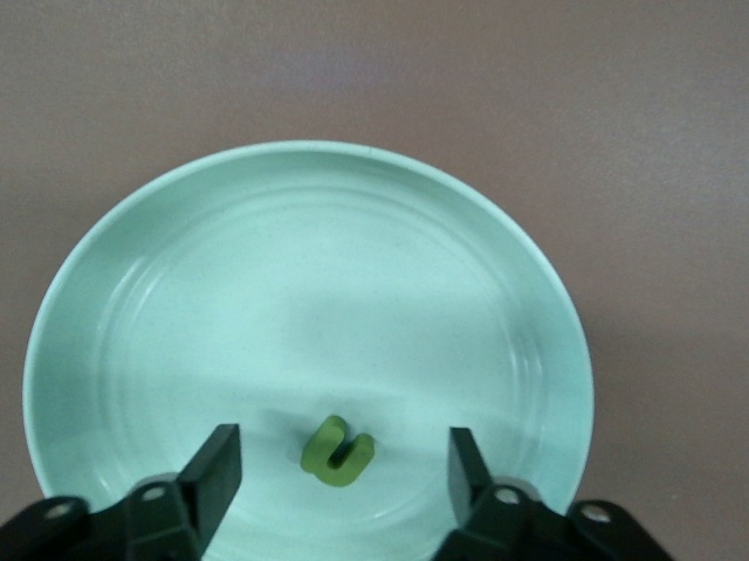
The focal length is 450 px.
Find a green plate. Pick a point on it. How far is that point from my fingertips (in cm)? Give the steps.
Where the fingertips would meet: pixel (347, 447), depth ~ 16.4 cm
Green plate: pixel (139, 304), depth ~ 16.4 cm
Forward = object depth - fingertip depth = 16.4 - 16.4 = 0.0 cm
Right of the fingertips ~ -7.6 cm
Down from the fingertips ~ -5.2 cm
Straight-line distance = sqrt(forward**2 + right**2 + down**2) = sqrt(0.0**2 + (-7.6)**2 + (-5.2)**2) = 9.2 cm
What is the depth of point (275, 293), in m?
0.17
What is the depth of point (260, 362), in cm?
17.4
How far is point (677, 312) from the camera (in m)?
0.18
